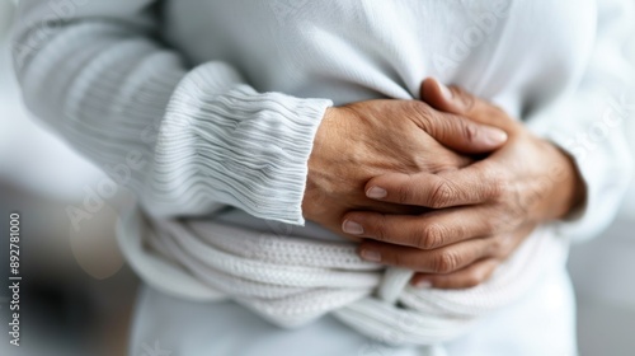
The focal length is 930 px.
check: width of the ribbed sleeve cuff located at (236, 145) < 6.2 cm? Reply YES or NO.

NO

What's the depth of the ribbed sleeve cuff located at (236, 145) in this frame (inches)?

25 in, roughly.

